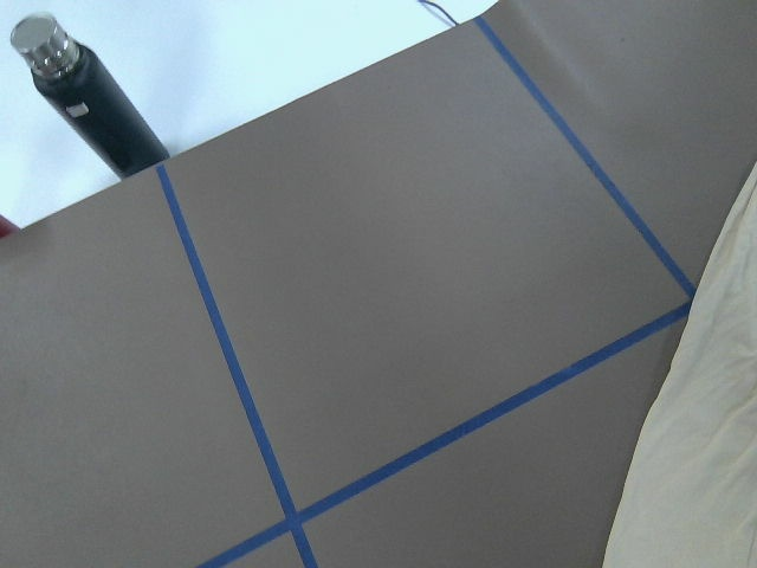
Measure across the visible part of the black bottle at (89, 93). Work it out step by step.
Real size ≈ 6.5 cm
Opposite edges: (64, 116), (109, 75)
Size in the image = sqrt((109 - 64)^2 + (116 - 75)^2) = 61 px
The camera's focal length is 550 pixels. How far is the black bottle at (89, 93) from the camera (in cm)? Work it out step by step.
Distance = focal length * real size / size in the image = 550 * 6.5 / 61 = 58.6 cm
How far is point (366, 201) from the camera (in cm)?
56.6
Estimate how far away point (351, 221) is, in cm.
55.9
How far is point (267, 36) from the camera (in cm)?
80.9
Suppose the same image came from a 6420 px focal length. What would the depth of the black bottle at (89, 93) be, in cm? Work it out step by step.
Distance = focal length * real size / size in the image = 6420 * 6.5 / 61 = 684.1 cm
